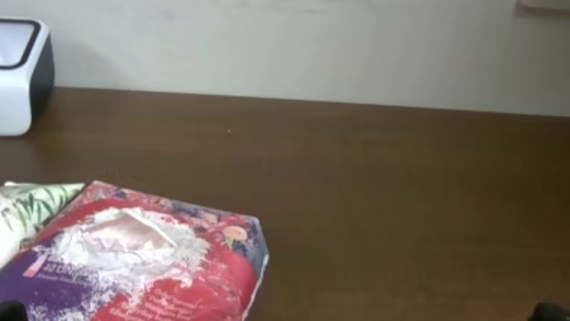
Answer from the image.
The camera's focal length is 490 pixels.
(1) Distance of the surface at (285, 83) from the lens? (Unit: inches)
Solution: 24.5 in
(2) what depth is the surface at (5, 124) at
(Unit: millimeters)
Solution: 479 mm
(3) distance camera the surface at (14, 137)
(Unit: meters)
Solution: 0.486 m
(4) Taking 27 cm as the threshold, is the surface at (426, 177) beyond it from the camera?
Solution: Yes
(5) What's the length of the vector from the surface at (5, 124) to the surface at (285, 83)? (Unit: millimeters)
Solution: 322 mm
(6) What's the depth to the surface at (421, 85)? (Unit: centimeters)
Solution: 63.6 cm
